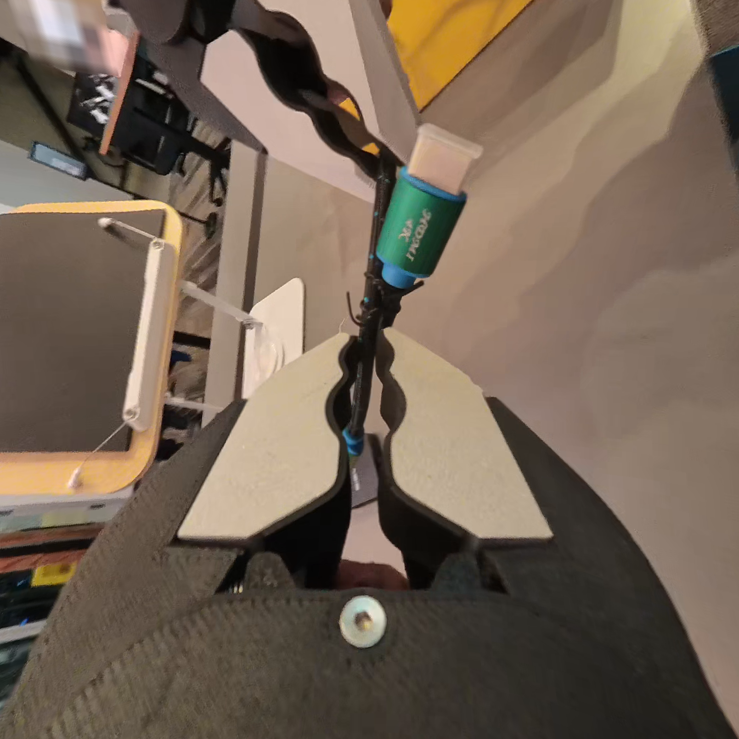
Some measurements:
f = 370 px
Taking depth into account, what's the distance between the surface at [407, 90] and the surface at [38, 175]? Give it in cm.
Approximately 695.2 cm.
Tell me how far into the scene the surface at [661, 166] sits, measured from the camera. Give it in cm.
Roughly 22.1 cm.
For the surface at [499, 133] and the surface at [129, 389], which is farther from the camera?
The surface at [129, 389] lies farther out.
